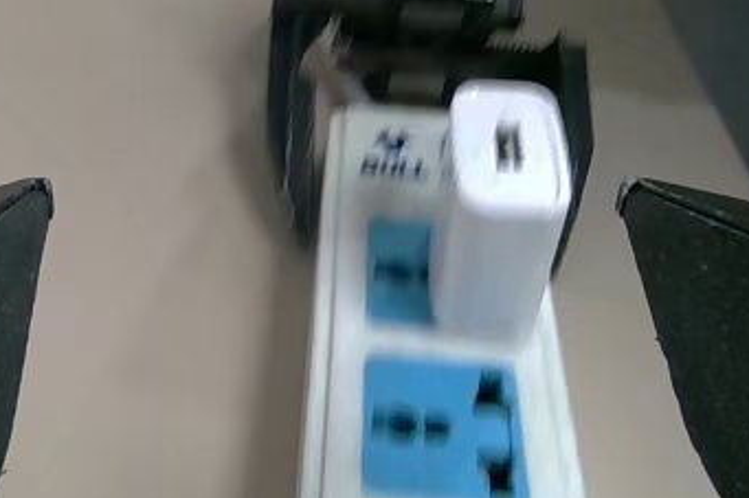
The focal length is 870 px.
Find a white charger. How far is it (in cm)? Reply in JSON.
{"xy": [506, 178], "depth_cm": 17.4}
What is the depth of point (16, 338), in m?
0.091
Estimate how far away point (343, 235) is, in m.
0.220
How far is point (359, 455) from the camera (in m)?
0.178
